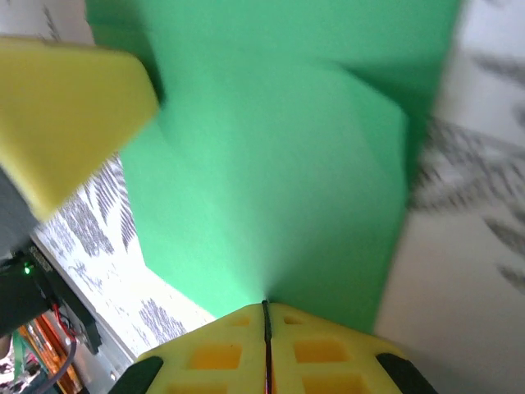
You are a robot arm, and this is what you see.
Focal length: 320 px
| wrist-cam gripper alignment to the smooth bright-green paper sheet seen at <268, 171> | left: 0 millimetres / up: 47 millimetres |
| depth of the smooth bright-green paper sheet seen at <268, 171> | 71 millimetres |
